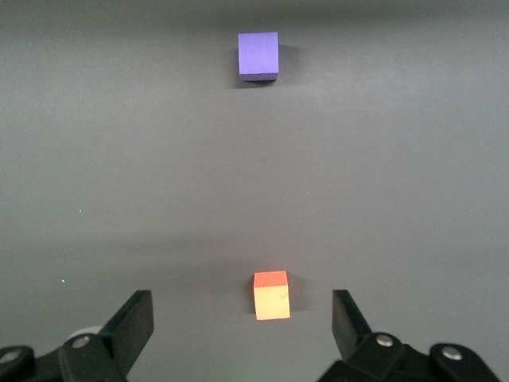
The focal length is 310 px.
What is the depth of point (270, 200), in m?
0.570
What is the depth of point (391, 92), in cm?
53.3
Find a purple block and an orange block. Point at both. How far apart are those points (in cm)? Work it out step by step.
Purple block: pixel (258, 49), depth ~ 47.4 cm
Orange block: pixel (271, 284), depth ~ 55.5 cm
Offset across the image ~ 38.7 cm
Depth offset = 55.5 - 47.4 = 8.1 cm
Total distance = sqrt(offset across the image**2 + depth offset**2) = sqrt(38.7**2 + 8.1**2) = 39.5 cm
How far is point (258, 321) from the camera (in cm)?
61.2
